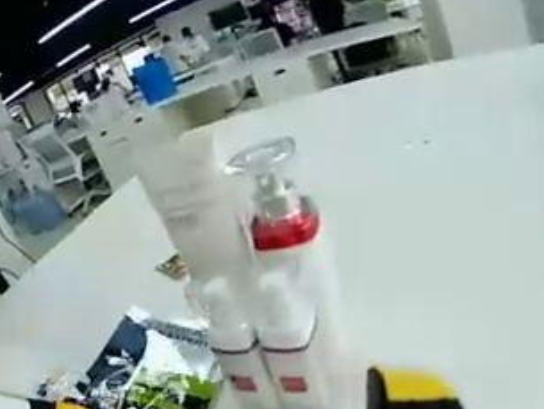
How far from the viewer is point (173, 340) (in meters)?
0.304

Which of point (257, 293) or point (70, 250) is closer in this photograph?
point (257, 293)

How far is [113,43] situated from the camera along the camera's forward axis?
4727 mm

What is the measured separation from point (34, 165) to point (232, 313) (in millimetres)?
3807

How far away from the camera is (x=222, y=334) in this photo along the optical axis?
188 millimetres

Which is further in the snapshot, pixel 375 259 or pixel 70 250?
pixel 70 250

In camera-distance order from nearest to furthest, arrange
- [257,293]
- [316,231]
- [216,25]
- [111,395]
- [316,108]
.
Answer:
1. [257,293]
2. [316,231]
3. [111,395]
4. [316,108]
5. [216,25]

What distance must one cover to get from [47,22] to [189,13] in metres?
2.082

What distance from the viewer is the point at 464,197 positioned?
15.28 inches

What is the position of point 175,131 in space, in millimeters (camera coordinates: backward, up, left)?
(-2863, 585, 748)

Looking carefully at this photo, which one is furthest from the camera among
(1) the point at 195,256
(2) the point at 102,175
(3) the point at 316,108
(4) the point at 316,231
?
(2) the point at 102,175

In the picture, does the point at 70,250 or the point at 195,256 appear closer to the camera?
the point at 195,256

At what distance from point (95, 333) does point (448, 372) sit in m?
0.359

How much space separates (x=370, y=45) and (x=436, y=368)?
298.0 centimetres

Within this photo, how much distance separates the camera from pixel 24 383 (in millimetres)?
310

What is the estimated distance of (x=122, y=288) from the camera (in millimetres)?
449

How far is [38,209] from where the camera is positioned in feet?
10.140

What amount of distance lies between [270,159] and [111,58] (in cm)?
538.1

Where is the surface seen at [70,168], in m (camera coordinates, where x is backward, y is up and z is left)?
(-3.255, 0.362, 1.938)

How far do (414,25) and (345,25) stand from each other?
1169 mm

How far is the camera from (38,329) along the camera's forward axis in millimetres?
406

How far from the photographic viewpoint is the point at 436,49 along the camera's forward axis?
2.537 m

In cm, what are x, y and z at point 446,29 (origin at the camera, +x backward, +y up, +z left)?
(-218.6, 115.2, -128.3)
